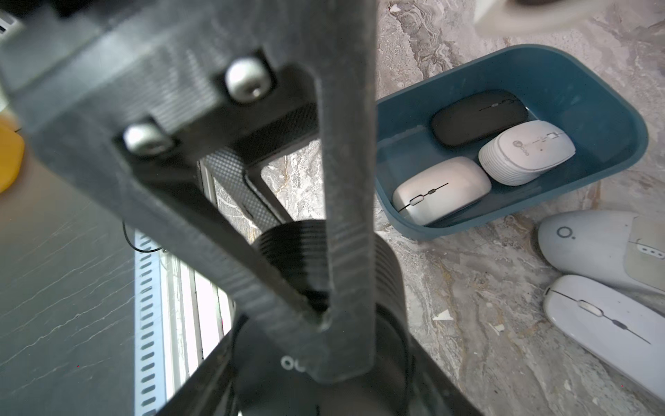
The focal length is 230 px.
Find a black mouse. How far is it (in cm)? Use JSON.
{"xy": [479, 117], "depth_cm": 29.4}
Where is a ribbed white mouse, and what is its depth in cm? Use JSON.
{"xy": [529, 151], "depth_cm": 25.2}
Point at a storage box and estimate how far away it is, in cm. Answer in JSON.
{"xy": [583, 79], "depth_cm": 24.1}
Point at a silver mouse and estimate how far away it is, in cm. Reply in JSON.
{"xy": [443, 187], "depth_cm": 26.4}
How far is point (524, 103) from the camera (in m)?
0.29
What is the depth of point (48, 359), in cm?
31.0
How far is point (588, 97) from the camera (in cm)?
24.0
